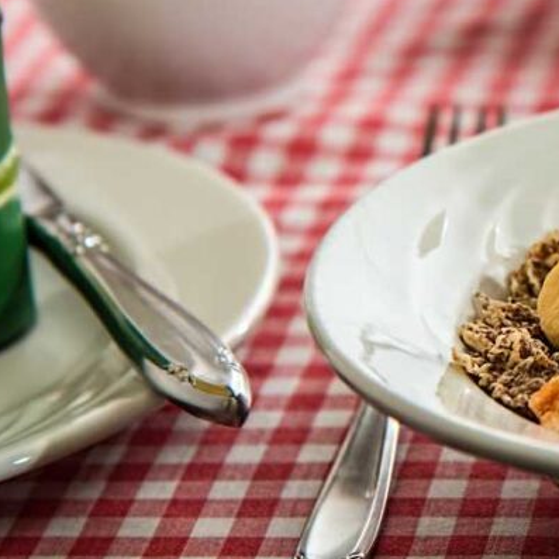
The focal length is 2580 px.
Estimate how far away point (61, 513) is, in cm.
60.9
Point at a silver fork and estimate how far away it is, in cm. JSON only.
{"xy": [365, 452], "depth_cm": 60.8}
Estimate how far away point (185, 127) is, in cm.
86.2
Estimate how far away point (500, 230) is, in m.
0.637
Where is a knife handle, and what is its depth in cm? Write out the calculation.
Pixel: (148, 324)
Edges: (30, 217), (245, 420)
Size in the image = √((245 - 30)² + (420 - 217)²) = 296 px
Real size ≈ 7.1 cm
Distance from the camera = focal length × real size / size in the image = 2580 × 7.1 / 296 = 61.9 cm
